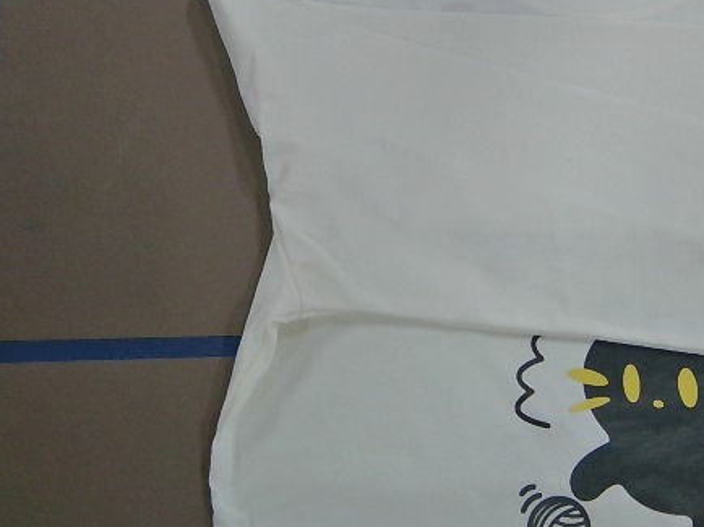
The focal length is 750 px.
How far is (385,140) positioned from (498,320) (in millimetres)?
112

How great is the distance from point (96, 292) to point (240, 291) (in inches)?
2.65

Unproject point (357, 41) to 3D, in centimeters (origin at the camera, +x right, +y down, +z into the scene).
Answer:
(0.3, -12.3, 41.1)

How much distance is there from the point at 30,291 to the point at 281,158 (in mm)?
135

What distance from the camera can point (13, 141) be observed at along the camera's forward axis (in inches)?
14.98

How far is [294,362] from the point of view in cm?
36.6

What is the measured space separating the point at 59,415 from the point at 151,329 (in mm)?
54

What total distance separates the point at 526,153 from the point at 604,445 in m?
0.157

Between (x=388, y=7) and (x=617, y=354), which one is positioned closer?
(x=617, y=354)

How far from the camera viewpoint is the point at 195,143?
1.280ft

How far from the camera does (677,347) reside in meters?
0.390

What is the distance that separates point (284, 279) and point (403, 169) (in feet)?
0.283

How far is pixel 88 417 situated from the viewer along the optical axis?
354mm

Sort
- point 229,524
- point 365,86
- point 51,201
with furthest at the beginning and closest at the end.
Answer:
point 365,86 → point 51,201 → point 229,524

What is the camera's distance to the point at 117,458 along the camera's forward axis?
1.153ft

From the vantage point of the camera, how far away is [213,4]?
40.3 cm

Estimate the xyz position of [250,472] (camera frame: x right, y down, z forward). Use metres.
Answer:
(-0.046, 0.095, 0.354)

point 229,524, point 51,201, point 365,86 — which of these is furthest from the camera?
point 365,86

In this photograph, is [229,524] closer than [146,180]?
Yes

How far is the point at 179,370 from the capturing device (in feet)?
1.192

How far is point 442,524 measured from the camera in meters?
0.356

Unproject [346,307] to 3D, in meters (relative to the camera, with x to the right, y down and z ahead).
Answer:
(-0.003, 0.022, 0.376)
